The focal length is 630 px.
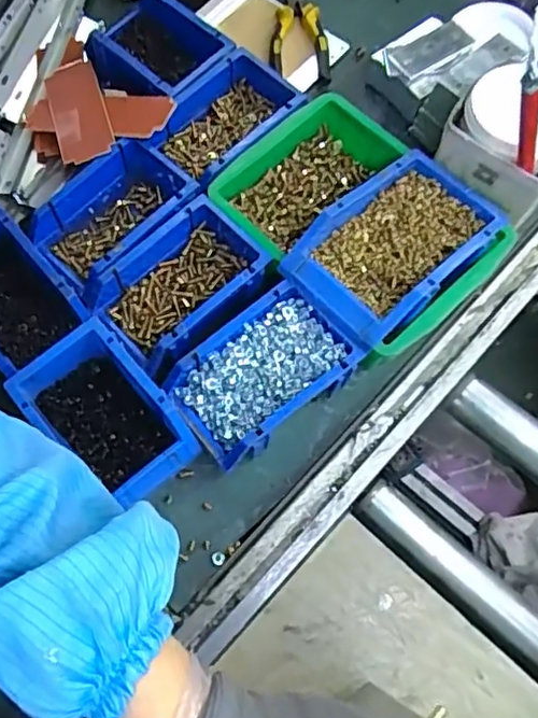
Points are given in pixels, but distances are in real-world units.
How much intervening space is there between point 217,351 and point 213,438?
3.09 inches

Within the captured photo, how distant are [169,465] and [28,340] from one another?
0.612 feet

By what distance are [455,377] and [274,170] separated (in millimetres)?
274

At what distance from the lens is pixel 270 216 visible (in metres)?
0.65

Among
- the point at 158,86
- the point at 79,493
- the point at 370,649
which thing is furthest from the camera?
the point at 158,86

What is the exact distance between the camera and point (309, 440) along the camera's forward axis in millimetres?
609

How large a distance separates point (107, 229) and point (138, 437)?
9.01 inches

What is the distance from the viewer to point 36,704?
24.4 cm

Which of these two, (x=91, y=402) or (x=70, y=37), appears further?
(x=70, y=37)

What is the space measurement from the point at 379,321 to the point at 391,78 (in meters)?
0.30

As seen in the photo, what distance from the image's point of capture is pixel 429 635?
0.57 meters

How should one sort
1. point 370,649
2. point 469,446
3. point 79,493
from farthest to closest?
1. point 469,446
2. point 370,649
3. point 79,493

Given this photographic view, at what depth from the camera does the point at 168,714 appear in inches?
9.84

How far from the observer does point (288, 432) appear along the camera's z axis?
2.008ft

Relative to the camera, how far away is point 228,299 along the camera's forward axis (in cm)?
57.7

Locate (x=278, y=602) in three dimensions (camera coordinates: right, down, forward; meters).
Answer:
(0.004, 0.216, 0.575)

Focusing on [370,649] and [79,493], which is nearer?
[79,493]

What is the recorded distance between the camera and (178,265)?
0.62m

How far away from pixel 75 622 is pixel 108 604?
14 mm

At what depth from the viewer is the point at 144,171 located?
65.0cm

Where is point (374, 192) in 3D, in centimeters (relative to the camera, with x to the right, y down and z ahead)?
(9.3, -15.4, 59.5)

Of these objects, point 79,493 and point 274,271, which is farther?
point 274,271

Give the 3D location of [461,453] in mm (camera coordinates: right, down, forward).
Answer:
(305, 154, 1099)
